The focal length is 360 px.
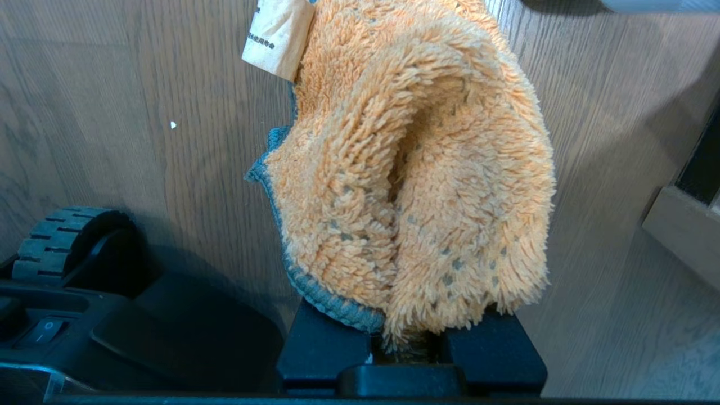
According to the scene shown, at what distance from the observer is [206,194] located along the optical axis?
1.502ft

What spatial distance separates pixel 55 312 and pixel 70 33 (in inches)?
11.10

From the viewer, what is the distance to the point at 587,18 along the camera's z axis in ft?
1.16

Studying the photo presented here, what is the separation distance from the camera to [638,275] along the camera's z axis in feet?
1.59

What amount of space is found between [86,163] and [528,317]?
627 millimetres

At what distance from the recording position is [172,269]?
513 millimetres

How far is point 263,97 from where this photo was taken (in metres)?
0.40

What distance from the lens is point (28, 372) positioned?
25.5 cm

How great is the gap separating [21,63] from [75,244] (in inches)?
8.16

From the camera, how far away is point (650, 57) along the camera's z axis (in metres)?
0.37

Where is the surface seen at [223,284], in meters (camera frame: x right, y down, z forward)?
(-0.197, 0.123, 0.523)

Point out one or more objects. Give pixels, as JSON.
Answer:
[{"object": "orange cloth", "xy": [416, 185]}]

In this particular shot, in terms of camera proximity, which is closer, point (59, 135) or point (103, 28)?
point (103, 28)

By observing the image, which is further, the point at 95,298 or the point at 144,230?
the point at 144,230

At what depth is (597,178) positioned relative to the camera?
0.42 metres

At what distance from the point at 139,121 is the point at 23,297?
20.9 cm

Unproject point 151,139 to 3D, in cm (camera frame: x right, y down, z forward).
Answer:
(-24.5, -7.1, 42.6)

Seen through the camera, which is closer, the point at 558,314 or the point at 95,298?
the point at 95,298
